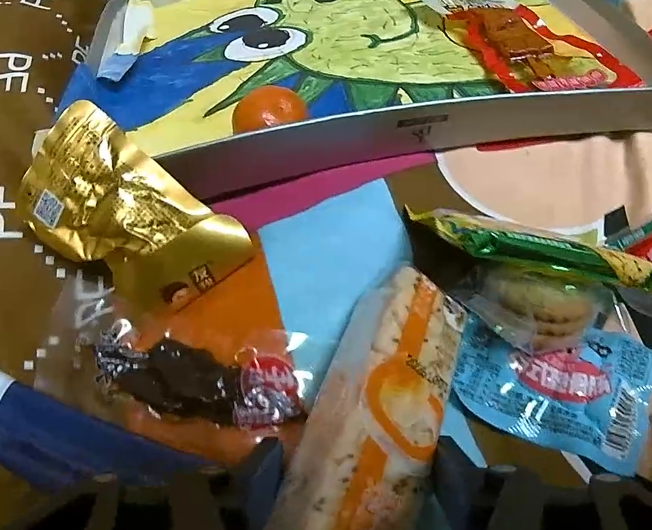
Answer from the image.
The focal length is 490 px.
Question: Along the viewing direction, how far away is the spot at pixel x=1, y=506 (centimetres)? Format: JSON
Answer: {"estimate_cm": 14}

Question: From this vantage point, how far off is the spot at pixel x=109, y=505 (centimetres)? Format: JSON
Answer: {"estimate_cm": 8}

Question: Where along the depth axis is the spot at pixel x=359, y=377, counting from the camera (centimetres)? Format: JSON
Answer: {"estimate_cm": 14}

